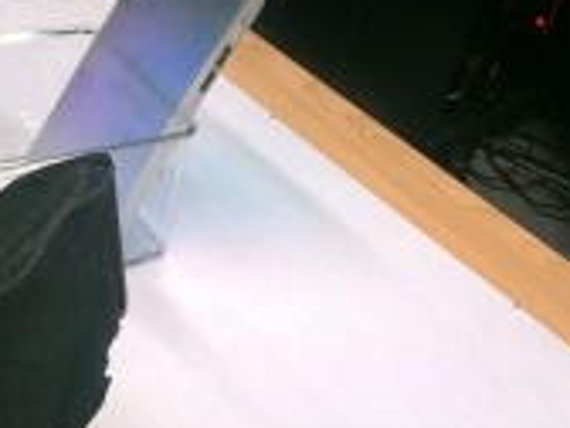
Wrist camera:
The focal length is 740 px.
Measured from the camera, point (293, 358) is 33.8 centimetres away.
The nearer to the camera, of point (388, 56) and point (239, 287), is point (239, 287).
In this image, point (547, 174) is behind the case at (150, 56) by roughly 157.8 centimetres.
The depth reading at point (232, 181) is 42.7 centimetres.
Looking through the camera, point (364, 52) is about 164.3 centimetres away.
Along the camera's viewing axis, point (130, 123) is 33.9 centimetres out.
